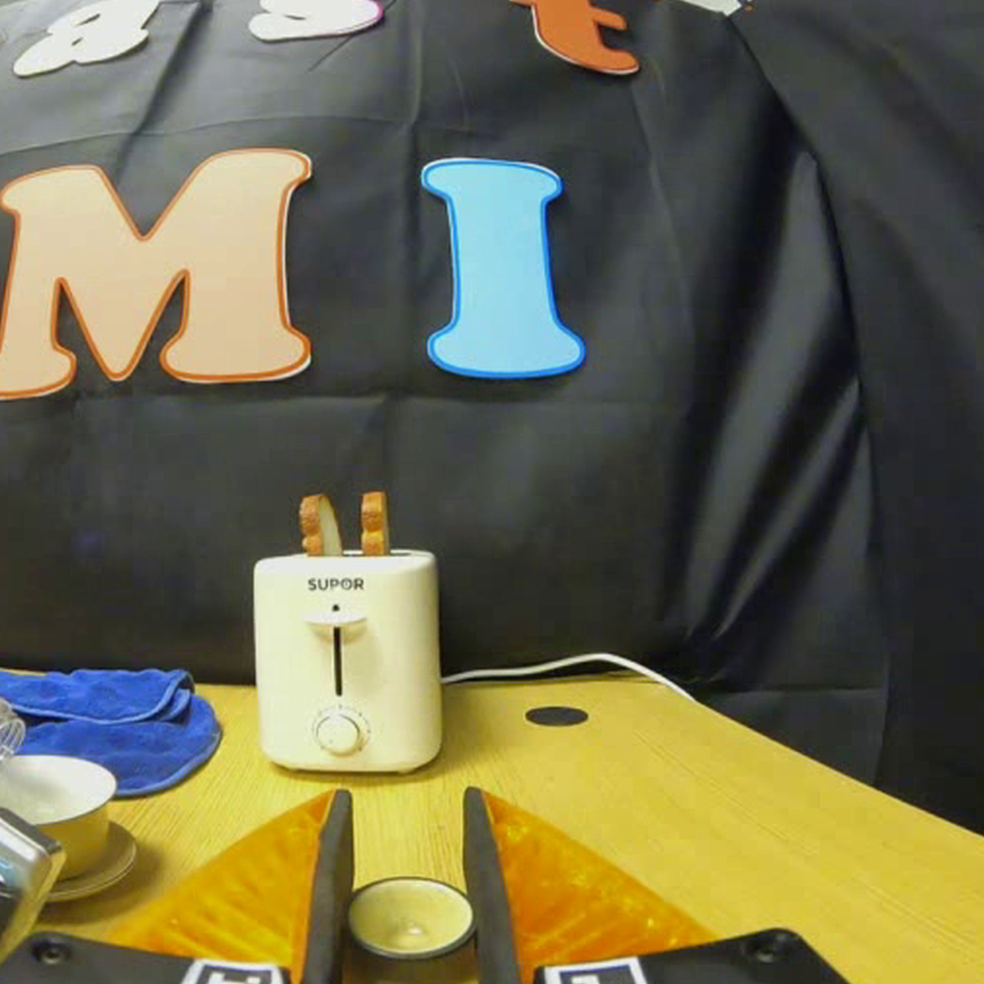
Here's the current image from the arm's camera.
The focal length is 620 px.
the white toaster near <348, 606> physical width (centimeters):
13
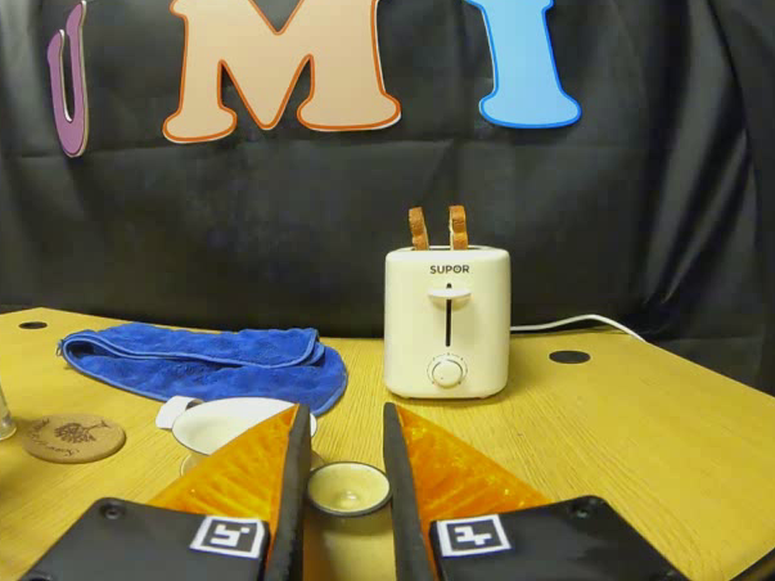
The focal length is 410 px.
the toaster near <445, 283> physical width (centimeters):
13
